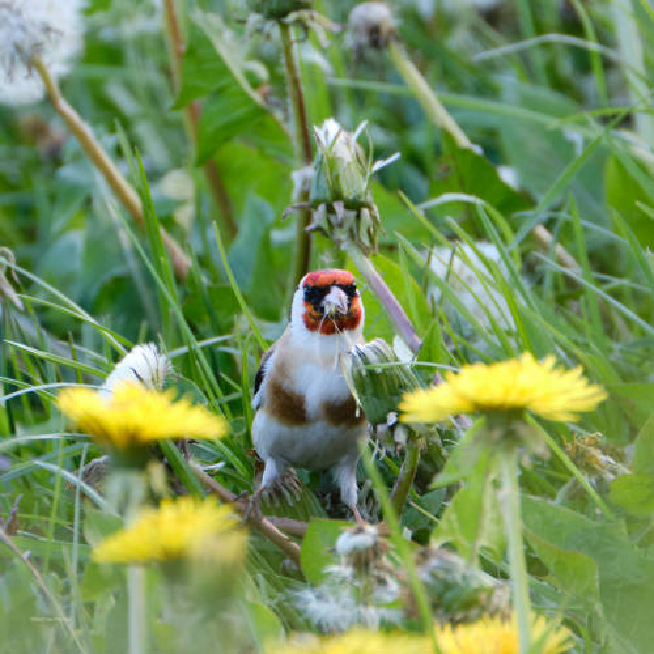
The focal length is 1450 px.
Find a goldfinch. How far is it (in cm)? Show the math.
Pixel: (311, 387)
Edge pixels: (306, 468), (325, 270)
Apparent size = sqrt((325 - 306)**2 + (468 - 270)**2) = 199 px
Actual size ~ 6.9 cm
Distance = focal length * actual size / apparent size = 1450 * 6.9 / 199 = 50.3 cm
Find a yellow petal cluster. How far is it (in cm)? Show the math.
Pixel: (505, 393)
Edge pixels: (400, 403), (599, 387)
Apparent size = sqrt((599 - 400)**2 + (403 - 387)**2) = 200 px
Actual size ~ 4.8 cm
Distance = focal length * actual size / apparent size = 1450 * 4.8 / 200 = 34.8 cm
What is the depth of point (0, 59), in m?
0.658
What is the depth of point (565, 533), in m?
0.412
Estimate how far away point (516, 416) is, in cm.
35.1
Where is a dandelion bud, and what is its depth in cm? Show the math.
Pixel: (344, 187)
Edge pixels: (332, 118), (365, 253)
Apparent size = sqrt((365 - 332)**2 + (253 - 118)**2) = 139 px
Actual size ~ 4.5 cm
Distance = focal length * actual size / apparent size = 1450 * 4.5 / 139 = 46.9 cm
